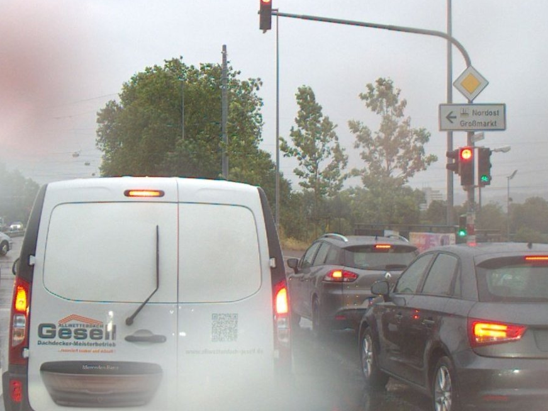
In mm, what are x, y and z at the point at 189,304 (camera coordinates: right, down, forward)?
(-478, 535, 5727)

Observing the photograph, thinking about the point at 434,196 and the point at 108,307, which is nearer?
the point at 108,307

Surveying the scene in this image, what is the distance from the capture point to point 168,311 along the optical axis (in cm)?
571

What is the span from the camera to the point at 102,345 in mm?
5666

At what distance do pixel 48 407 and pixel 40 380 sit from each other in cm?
15

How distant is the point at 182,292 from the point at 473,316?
275 cm

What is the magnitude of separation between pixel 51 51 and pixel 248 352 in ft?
6.41

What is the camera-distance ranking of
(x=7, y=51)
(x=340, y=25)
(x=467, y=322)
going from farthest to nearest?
1. (x=340, y=25)
2. (x=467, y=322)
3. (x=7, y=51)

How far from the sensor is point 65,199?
18.9 feet

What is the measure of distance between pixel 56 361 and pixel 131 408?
1.59 ft

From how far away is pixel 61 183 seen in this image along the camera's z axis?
5771 mm

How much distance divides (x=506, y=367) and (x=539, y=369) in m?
0.33

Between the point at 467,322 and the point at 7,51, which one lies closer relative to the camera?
the point at 7,51

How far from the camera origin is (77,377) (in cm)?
560

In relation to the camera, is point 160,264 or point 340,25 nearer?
point 160,264

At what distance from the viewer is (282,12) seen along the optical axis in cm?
2340

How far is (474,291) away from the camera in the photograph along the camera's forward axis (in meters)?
7.74

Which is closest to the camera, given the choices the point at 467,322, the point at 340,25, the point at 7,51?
the point at 7,51

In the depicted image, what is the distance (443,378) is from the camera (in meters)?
7.85

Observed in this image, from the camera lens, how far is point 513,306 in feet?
24.6

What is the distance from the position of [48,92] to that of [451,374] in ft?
13.1

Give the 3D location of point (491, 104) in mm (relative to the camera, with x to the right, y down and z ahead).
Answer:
(4918, -2193, 23819)

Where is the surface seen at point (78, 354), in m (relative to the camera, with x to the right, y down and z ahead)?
(-1.10, 0.80, 5.64)
